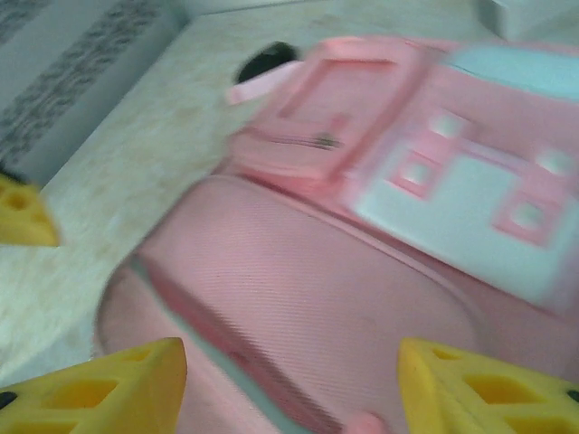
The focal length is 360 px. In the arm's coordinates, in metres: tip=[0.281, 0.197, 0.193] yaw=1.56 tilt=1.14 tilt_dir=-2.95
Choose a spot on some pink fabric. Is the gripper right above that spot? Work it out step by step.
Pink fabric: pixel (344, 299)
Where the gripper would land: (366, 405)
Offset right in the picture ≈ -0.004 m
Offset up in the picture ≈ 0.048 m
Picture right, in the arm's axes = (cos(yaw), sin(yaw)) = (cos(1.56), sin(1.56)) = (0.011, 1.000)
Picture up, in the arm's axes = (-sin(yaw), cos(yaw)) = (-1.000, 0.011)
Move = offset right × picture right + offset up × picture up = -0.004 × (0.011, 1.000) + 0.048 × (-1.000, 0.011) = (-0.048, -0.003) m
Target = tip + move = (0.281, 0.197) + (-0.048, -0.003) = (0.233, 0.194) m
Distance to move = √((-0.048)² + (-0.003)²) = 0.048 m
Lined up (within 0.02 m)? 0.048 ≥ 0.02, so no
